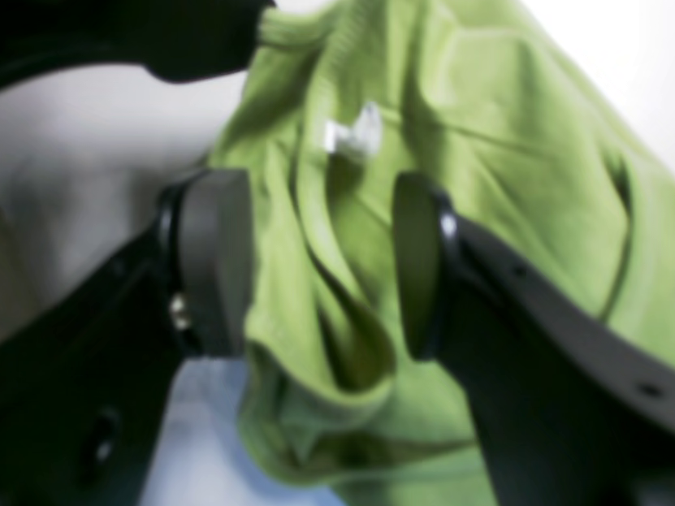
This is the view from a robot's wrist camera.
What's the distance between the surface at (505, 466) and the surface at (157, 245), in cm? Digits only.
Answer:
7.2
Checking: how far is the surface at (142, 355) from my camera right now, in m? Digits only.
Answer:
0.078
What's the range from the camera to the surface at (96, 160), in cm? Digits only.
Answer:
19.7
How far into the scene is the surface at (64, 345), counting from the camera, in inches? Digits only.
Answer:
2.4
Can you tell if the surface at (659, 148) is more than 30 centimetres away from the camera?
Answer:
No
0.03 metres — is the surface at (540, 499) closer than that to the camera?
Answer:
No
